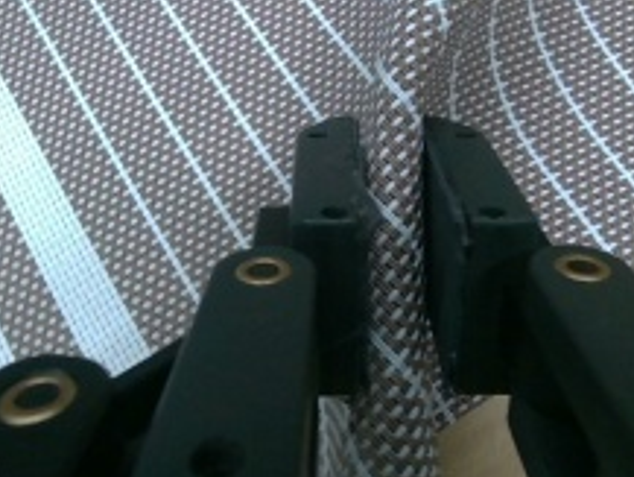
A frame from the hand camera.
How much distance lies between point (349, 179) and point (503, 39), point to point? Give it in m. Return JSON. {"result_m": 0.046}
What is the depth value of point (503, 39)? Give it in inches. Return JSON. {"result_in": 4.4}
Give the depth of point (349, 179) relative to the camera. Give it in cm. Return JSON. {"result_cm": 8.8}
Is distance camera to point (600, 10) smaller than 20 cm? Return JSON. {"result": true}
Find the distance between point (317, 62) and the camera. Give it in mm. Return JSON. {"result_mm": 122}
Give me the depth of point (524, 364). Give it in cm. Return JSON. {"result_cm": 7.7}
